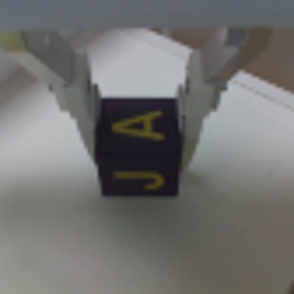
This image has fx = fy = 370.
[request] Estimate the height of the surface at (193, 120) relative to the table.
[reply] Its height is 5.1 cm.
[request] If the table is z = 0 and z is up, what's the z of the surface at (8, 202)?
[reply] Its height is 0.0 cm.
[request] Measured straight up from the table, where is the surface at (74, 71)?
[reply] Its height is 7.5 cm.
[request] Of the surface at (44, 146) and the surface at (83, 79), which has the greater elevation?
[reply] The surface at (83, 79) is higher.
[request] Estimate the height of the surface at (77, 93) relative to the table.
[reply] It's 6.9 cm up.
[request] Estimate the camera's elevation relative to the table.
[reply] It's 17.1 cm up.
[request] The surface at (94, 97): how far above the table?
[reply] Its height is 5.5 cm.
